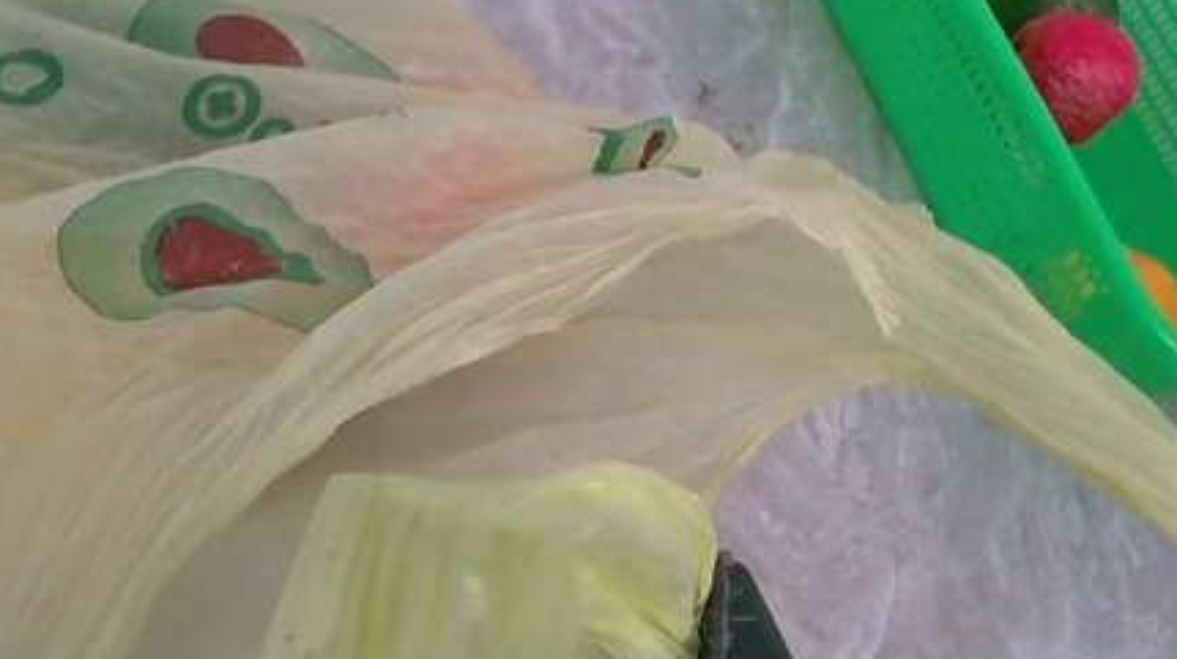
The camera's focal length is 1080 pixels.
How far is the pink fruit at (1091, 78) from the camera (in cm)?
57.1
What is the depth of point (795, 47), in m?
0.55
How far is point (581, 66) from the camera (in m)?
0.47
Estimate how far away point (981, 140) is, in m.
0.47
